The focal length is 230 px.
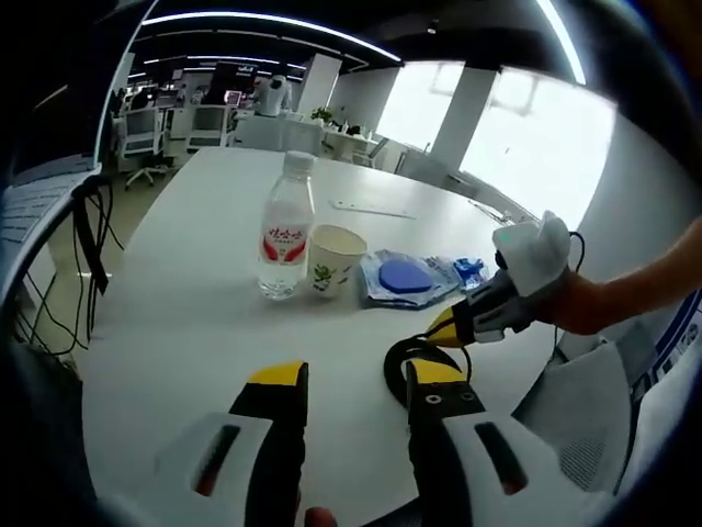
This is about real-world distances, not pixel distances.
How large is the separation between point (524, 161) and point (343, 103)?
506.8 centimetres

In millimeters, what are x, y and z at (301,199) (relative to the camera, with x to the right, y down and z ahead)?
(-55, -61, 215)

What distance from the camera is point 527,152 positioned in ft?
6.689

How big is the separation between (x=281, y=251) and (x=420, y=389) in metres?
0.194

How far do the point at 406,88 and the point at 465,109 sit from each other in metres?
1.714

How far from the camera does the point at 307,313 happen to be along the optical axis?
27.7 centimetres

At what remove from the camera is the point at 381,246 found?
482 millimetres

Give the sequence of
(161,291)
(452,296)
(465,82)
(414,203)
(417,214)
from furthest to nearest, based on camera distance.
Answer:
(465,82) → (414,203) → (417,214) → (452,296) → (161,291)

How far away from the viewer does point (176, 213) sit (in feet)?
1.122

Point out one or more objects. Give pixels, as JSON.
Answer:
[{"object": "water bottle", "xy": [285, 228]}]

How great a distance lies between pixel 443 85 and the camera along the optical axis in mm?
2890

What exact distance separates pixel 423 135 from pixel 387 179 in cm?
303.7

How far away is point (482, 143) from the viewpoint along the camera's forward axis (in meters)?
2.523

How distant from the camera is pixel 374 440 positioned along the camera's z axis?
0.550 ft

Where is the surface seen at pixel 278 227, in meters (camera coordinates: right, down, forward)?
(-0.078, -0.033, 0.217)

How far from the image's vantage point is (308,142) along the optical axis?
1.095 metres

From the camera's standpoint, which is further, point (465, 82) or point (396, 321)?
point (465, 82)

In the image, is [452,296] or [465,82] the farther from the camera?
[465,82]
